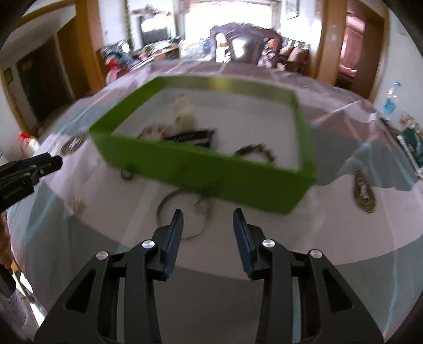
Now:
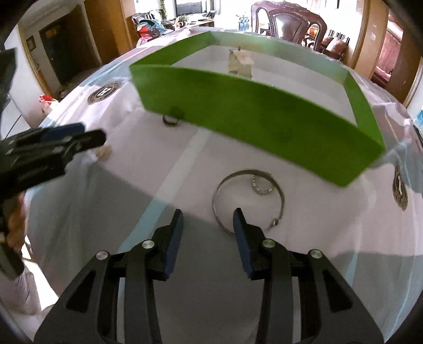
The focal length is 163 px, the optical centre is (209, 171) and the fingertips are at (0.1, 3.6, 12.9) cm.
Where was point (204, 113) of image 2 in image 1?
[153, 166]
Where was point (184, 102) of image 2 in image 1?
[136, 158]
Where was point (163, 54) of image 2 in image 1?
[116, 113]
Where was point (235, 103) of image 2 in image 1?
[176, 158]
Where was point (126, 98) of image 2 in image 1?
[91, 154]
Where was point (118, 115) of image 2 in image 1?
[86, 171]
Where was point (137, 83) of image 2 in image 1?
[95, 145]
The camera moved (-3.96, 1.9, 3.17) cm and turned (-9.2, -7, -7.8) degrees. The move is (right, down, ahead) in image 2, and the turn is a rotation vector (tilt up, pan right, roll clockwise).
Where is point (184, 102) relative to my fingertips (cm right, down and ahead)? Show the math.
Match in image 1: (136, 158)
Lens distortion: too large to triangulate
Depth ≈ 16.1 cm
Right of the camera ≈ -2.6 cm
Down from the camera ≈ -7.4 cm
From the fingertips = (right, down, depth) − fingertips = (-2.6, -7.4, 16.1) − (0.1, 3.6, 12.9) = (-2.7, -11.0, 3.2) cm
Between the fingers? no
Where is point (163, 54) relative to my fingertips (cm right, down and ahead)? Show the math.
Match in image 1: (116, 113)
Lens distortion: too large to triangulate
Depth ≈ 18.2 cm
Right of the camera ≈ -6.5 cm
Down from the camera ≈ -16.7 cm
From the fingertips = (right, down, depth) − fingertips = (-6.5, -16.7, 18.2) − (0.1, 3.6, 12.9) = (-6.6, -20.3, 5.3) cm
Between the fingers? no
